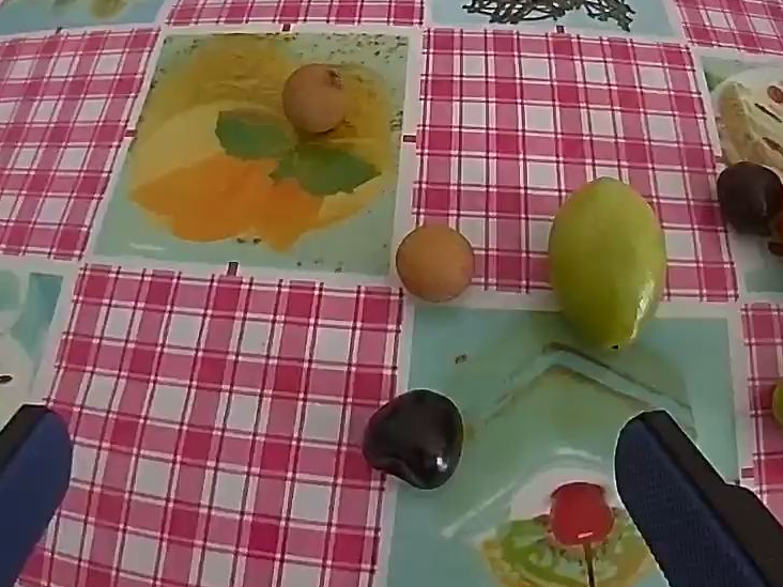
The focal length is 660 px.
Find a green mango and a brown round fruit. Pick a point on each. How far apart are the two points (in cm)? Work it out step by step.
Green mango: at (608, 240), depth ≈ 18.3 cm
Brown round fruit: at (435, 259), depth ≈ 20.1 cm
Difference in the image plane ≈ 5.0 cm
Depth difference = 20.1 - 18.3 = 1.8 cm
Straight-line distance = sqrt(difference in the image plane^2 + depth difference^2) = sqrt(5.0^2 + 1.8^2) = 5.3 cm
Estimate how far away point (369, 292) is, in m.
0.219
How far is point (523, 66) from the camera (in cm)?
25.9
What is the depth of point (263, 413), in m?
0.201
